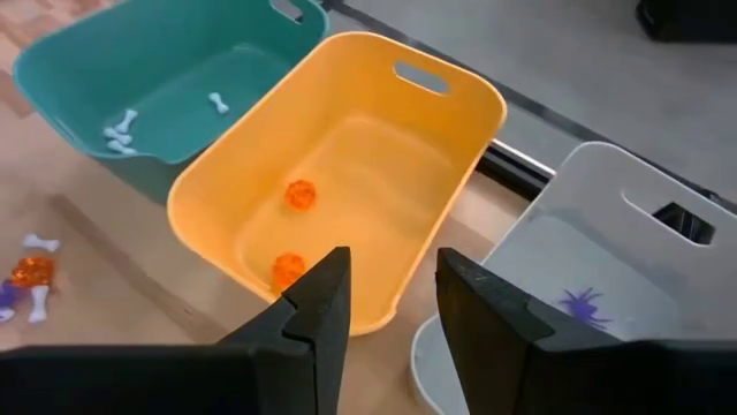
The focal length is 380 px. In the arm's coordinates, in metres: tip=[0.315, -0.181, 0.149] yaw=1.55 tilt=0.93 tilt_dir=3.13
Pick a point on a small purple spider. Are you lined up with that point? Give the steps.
Small purple spider: at (584, 310)
Going straight down, the gripper lands at: (384, 364)
Error right in the picture ≈ 0.139 m
Error up in the picture ≈ 0.034 m
Picture right, in the arm's axes = (cos(yaw), sin(yaw)) = (cos(1.55), sin(1.55)) = (0.021, 1.000)
Picture up, in the arm's axes = (-sin(yaw), cos(yaw)) = (-1.000, 0.021)
Move = error right × picture right + error up × picture up = 0.139 × (0.021, 1.000) + 0.034 × (-1.000, 0.021) = (-0.031, 0.140) m
Goal = tip + move = (0.315, -0.181) + (-0.031, 0.140) = (0.284, -0.041) m
Length of the move = √((-0.031)² + 0.140²) = 0.143 m
Lined up (within 0.02 m)? 0.143 ≥ 0.02, so no
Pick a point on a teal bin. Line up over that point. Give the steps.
Teal bin: at (157, 52)
Going straight down, the gripper lands at: (384, 364)
Error right in the picture ≈ -0.198 m
Error up in the picture ≈ 0.253 m
Picture right, in the arm's axes = (cos(yaw), sin(yaw)) = (cos(1.55), sin(1.55)) = (0.021, 1.000)
Picture up, in the arm's axes = (-sin(yaw), cos(yaw)) = (-1.000, 0.021)
Move = error right × picture right + error up × picture up = -0.198 × (0.021, 1.000) + 0.253 × (-1.000, 0.021) = (-0.257, -0.193) m
Goal = tip + move = (0.315, -0.181) + (-0.257, -0.193) = (0.058, -0.374) m
Length of the move = √((-0.257)² + (-0.193)²) = 0.321 m
Already lined up (within 0.02 m)? 0.321 ≥ 0.02, so no
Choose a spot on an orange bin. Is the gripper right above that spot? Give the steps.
Orange bin: at (351, 130)
Going straight down, the gripper lands at: (384, 364)
Error right in the picture ≈ -0.024 m
Error up in the picture ≈ 0.189 m
Picture right, in the arm's axes = (cos(yaw), sin(yaw)) = (cos(1.55), sin(1.55)) = (0.021, 1.000)
Picture up, in the arm's axes = (-sin(yaw), cos(yaw)) = (-1.000, 0.021)
Move = error right × picture right + error up × picture up = -0.024 × (0.021, 1.000) + 0.189 × (-1.000, 0.021) = (-0.190, -0.020) m
Goal = tip + move = (0.315, -0.181) + (-0.190, -0.020) = (0.125, -0.201) m
Length of the move = √((-0.190)² + (-0.020)²) = 0.191 m
Lined up (within 0.02 m)? 0.191 ≥ 0.02, so no
